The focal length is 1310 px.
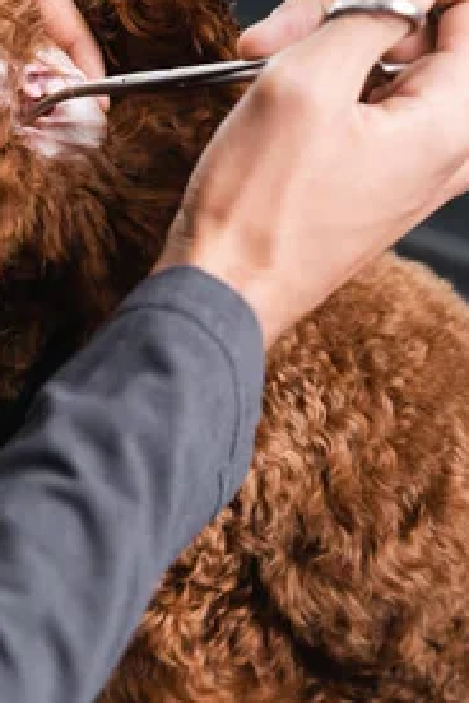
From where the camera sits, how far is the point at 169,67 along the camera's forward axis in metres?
0.66

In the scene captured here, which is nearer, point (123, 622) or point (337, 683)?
point (123, 622)

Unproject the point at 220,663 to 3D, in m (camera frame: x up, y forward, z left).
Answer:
(-0.17, 0.74, 0.01)

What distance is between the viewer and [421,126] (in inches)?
20.0

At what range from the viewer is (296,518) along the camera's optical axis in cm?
71

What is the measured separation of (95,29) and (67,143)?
70mm

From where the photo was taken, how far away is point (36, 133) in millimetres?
645

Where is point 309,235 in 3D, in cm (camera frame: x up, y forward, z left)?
(4, 49, -3)

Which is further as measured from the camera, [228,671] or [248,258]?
[228,671]

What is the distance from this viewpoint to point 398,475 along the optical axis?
2.31ft

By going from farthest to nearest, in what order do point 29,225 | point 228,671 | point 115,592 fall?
point 228,671 > point 29,225 > point 115,592

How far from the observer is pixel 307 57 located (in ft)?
1.59

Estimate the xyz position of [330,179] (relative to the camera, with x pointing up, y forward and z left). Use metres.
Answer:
(0.06, 0.49, -0.04)

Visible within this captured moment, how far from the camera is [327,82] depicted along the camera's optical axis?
1.57 feet

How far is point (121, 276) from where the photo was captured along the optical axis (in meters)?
0.66

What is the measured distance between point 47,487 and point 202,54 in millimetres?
280

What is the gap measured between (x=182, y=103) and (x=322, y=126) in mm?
176

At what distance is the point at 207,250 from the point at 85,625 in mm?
142

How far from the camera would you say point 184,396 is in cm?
45

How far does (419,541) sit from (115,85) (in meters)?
0.29

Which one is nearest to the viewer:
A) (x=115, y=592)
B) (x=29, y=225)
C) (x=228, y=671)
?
(x=115, y=592)

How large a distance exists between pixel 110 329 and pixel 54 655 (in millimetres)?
114

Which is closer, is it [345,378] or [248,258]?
[248,258]
